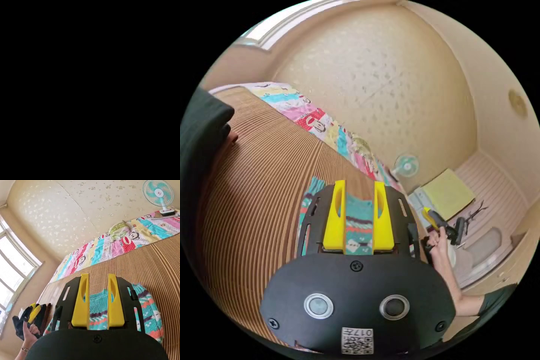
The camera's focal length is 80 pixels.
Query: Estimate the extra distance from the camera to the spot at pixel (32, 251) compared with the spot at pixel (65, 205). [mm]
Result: approx. 611 mm
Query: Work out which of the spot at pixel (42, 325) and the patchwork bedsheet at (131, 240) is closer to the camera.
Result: the spot at pixel (42, 325)
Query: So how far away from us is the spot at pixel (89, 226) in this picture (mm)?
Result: approx. 1388 mm
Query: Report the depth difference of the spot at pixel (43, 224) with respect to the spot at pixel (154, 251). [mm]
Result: approx. 1039 mm
